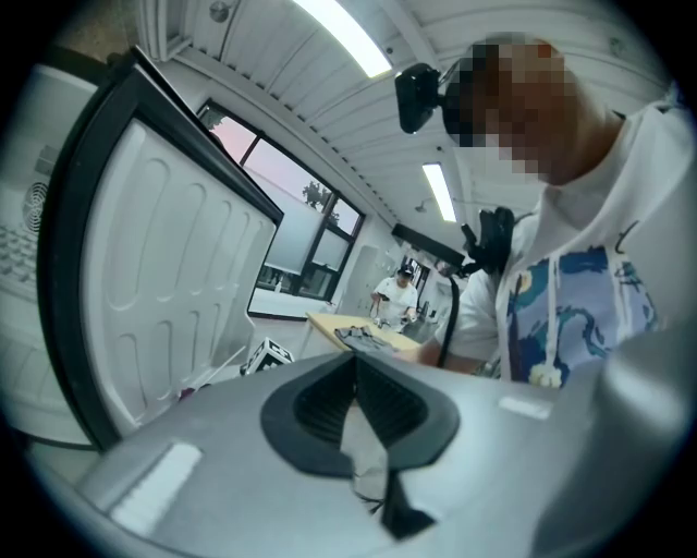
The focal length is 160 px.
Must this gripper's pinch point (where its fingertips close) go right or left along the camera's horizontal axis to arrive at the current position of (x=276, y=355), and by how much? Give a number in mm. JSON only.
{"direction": "left", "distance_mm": 128}

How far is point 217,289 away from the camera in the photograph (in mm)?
228

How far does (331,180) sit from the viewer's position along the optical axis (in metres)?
2.51

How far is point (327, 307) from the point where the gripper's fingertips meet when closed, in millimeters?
3069

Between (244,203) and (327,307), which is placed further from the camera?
(327,307)

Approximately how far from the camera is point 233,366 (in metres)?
0.30

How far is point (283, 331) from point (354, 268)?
1654 millimetres

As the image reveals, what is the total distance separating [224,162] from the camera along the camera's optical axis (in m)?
0.14

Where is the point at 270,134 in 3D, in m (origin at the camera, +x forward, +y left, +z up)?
(1.693, 1.013, 1.846)

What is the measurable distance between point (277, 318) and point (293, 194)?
6.297 feet

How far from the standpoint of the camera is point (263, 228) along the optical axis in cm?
30.5

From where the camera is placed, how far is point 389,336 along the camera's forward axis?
122.6 centimetres

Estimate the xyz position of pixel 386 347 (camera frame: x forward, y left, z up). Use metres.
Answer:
(0.941, -0.241, -0.455)

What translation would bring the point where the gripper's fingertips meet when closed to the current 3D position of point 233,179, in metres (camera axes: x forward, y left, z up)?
(0.057, 0.150, 0.171)

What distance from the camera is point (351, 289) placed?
298.9 cm

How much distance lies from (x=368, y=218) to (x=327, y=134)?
5.819 feet

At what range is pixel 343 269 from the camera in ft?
10.80

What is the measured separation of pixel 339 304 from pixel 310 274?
0.78m

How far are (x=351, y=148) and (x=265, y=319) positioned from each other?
105.66 inches

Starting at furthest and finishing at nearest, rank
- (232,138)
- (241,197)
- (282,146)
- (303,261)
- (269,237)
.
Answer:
(303,261) → (282,146) → (232,138) → (269,237) → (241,197)

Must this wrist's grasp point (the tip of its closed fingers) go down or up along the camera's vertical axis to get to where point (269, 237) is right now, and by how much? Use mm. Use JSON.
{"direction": "up", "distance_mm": 130}

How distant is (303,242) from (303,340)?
1849 millimetres

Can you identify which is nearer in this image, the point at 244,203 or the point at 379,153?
the point at 244,203

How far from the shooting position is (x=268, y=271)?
93.01 inches

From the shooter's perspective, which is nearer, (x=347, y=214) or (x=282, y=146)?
(x=282, y=146)

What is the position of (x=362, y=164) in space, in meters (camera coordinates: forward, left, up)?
(2.157, -0.227, 1.600)

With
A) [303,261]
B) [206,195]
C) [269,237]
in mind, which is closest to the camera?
[206,195]
